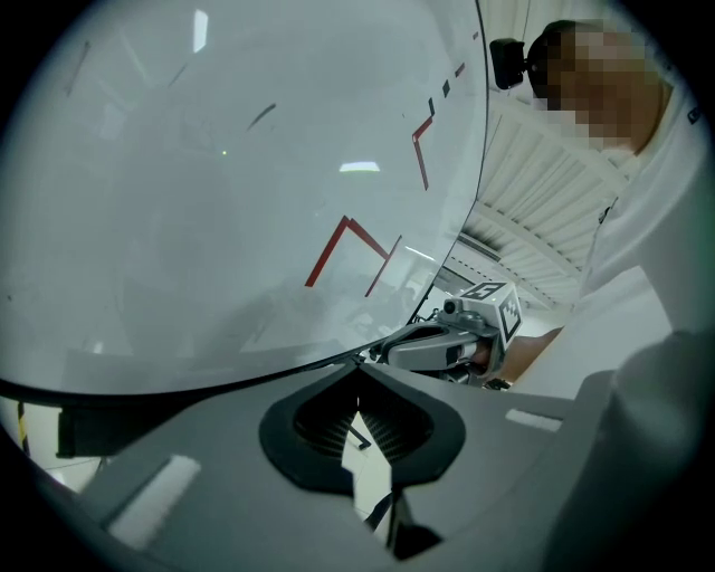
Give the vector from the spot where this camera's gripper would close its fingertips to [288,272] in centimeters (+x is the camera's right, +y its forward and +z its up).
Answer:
(-6.9, 3.3, 6.4)

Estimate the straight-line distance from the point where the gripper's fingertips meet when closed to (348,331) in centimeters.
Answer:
20.8

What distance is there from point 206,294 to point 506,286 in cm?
30.8

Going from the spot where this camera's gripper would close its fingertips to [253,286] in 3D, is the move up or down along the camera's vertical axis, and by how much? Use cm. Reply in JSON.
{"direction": "up", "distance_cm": 5.2}

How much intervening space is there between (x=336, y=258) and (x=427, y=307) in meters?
4.97

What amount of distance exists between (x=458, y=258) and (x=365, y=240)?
4.90m

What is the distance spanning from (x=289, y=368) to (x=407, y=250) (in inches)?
11.86

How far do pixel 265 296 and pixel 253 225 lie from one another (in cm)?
6.3

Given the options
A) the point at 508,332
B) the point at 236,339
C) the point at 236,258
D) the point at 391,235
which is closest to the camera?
the point at 236,258

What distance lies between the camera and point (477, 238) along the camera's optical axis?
3024 mm

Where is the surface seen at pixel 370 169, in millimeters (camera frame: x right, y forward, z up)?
(13, 150, 115)

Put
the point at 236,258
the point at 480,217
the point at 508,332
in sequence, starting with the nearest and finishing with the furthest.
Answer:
the point at 236,258 < the point at 508,332 < the point at 480,217

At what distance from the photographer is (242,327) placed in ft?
0.43

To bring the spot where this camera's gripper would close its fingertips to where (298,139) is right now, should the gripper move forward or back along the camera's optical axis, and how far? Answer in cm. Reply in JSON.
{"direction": "back", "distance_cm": 2.1}

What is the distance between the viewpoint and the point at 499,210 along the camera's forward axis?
199.7 cm

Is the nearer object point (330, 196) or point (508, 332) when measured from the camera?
point (330, 196)

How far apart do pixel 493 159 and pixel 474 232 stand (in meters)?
1.83

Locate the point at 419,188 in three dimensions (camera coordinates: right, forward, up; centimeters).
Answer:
(10.1, 24.5, 15.7)

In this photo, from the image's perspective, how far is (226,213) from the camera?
3.24 inches

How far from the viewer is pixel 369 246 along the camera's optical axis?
0.22 m

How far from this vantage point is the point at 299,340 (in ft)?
0.68

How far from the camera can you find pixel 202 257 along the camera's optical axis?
0.270 ft

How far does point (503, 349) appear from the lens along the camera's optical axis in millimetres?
157

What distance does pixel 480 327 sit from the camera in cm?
17.1

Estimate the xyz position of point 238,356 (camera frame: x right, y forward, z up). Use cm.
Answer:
(-11.8, 13.9, -7.2)

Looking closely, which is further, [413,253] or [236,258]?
[413,253]

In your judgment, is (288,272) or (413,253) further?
(413,253)
